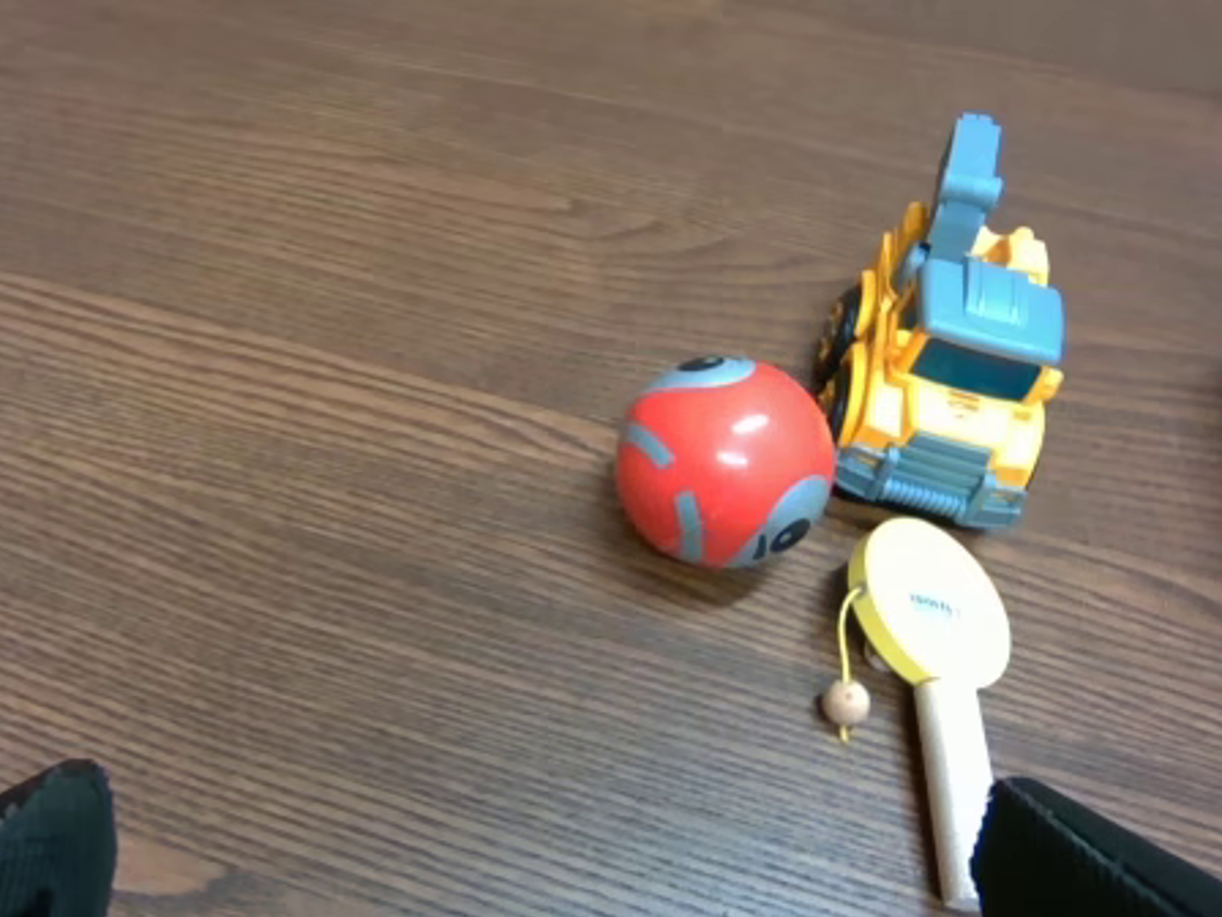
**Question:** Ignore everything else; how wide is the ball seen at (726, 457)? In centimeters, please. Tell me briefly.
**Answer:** Measured across, the ball seen at (726, 457) comes to 5.6 centimeters.

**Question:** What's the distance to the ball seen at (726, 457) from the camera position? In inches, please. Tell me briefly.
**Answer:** Measured from the camera, the ball seen at (726, 457) is 8.6 inches away.

